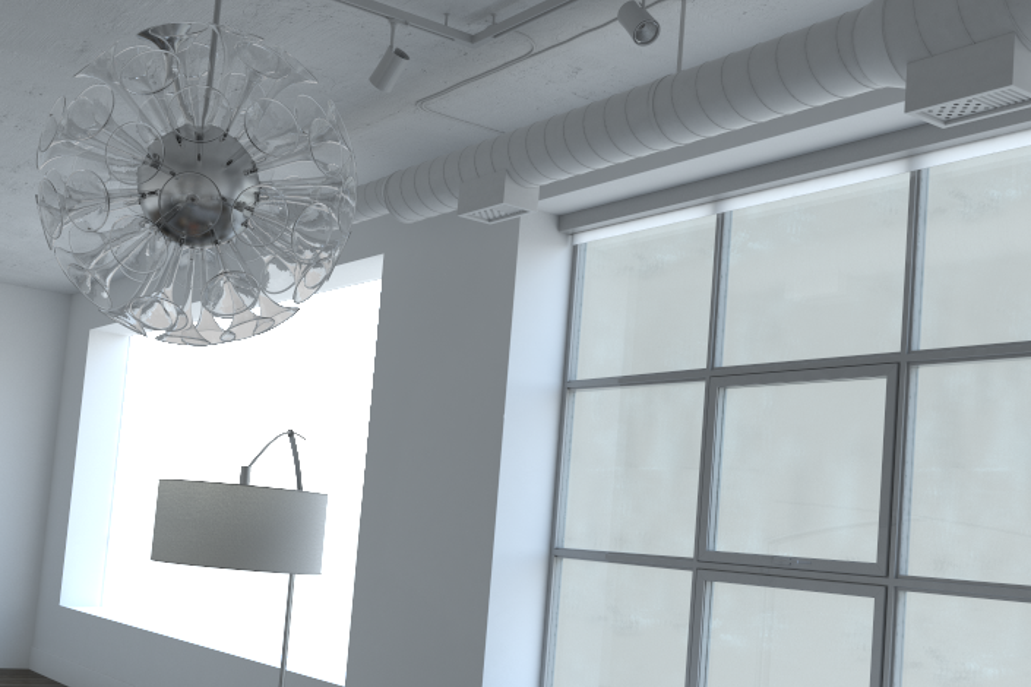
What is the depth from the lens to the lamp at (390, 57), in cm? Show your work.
Opposite edges: (395, 21), (373, 86)
Actual span across the view ≈ 23.6 cm
Apparent span = √((395 - 373)² + (86 - 21)²) = 69 px
Focal length ≈ 1300 px
Distance from the camera = focal length · actual span / apparent span = 1300 · 23.6 / 69 = 444.6 cm
